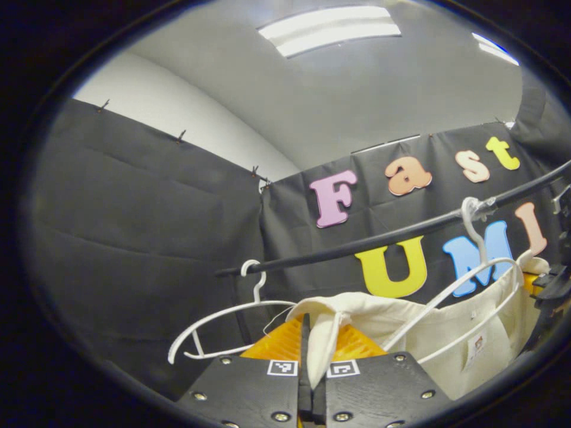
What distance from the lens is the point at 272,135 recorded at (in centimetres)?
275.8

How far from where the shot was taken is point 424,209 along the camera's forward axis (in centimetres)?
70.4

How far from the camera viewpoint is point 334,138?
2.584 meters

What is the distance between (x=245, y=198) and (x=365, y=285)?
3.033ft

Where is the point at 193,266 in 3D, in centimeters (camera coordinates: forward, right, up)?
(71.8, -40.2, -24.6)

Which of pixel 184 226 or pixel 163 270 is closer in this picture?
pixel 163 270

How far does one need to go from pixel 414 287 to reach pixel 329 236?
508mm

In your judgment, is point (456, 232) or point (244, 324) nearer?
point (244, 324)

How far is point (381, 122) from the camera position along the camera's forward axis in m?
2.047

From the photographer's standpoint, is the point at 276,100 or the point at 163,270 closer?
the point at 163,270

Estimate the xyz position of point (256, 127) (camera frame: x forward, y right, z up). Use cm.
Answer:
(262.8, -48.3, 150.0)

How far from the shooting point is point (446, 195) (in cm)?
64.1

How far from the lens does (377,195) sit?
0.898m

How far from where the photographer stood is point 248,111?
7.642 ft

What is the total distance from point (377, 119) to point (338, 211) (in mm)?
1975

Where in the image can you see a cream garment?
[455, 333]

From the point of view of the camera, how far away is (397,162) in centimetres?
90.1

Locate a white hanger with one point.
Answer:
[467, 285]

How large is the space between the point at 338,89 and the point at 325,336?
2497 millimetres

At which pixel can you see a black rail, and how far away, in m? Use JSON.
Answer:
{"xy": [408, 232], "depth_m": 0.201}
